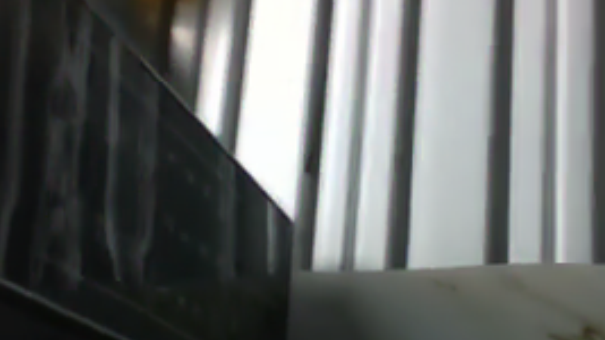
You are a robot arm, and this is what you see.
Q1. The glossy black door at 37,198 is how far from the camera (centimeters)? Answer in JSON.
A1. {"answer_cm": 22.0}

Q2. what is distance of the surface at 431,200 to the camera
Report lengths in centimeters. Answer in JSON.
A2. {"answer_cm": 41.5}

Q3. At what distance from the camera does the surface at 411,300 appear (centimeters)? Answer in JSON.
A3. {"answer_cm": 39.9}

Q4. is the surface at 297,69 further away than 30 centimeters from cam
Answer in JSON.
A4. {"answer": true}

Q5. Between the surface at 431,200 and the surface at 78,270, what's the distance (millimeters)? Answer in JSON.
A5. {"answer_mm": 208}

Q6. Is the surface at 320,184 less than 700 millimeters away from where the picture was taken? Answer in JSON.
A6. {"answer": true}

